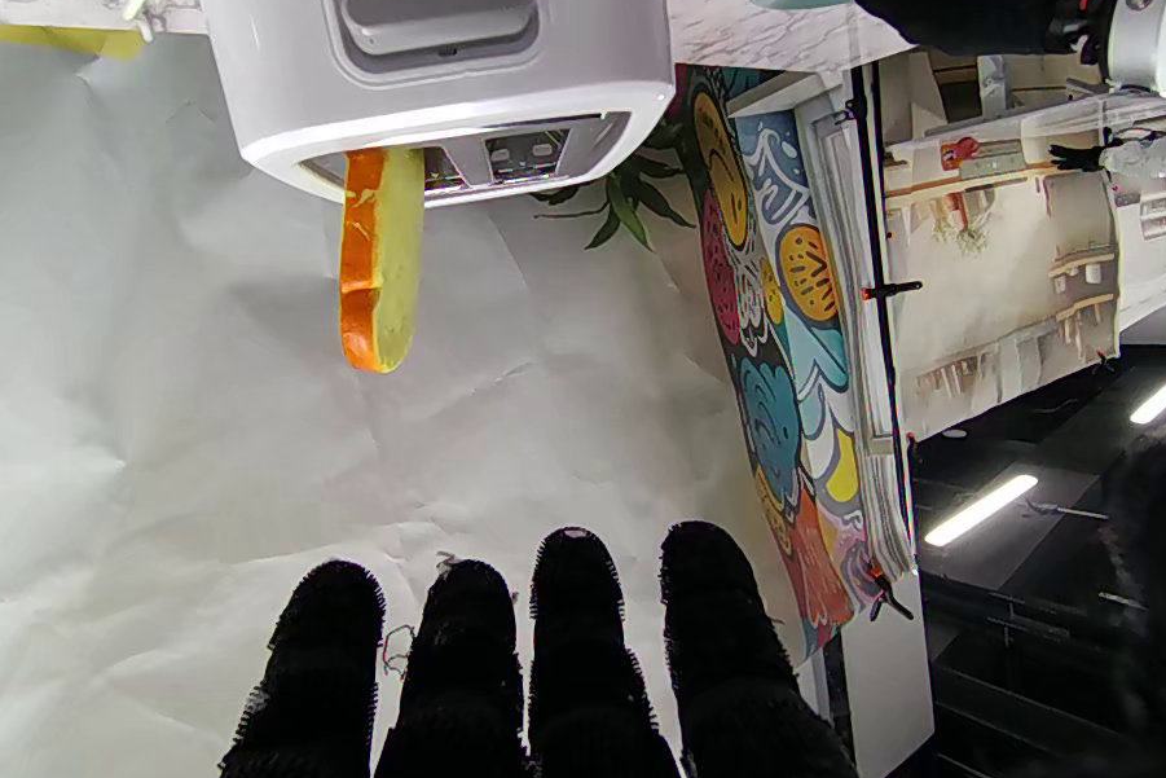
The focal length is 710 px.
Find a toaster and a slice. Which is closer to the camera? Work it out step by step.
Toaster: pixel (430, 21), depth ≈ 17.0 cm
Slice: pixel (382, 256), depth ≈ 24.5 cm
Comparison: 17.0 < 24.5
Answer: toaster
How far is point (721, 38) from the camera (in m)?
0.77
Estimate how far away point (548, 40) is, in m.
0.18
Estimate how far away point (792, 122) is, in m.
1.38
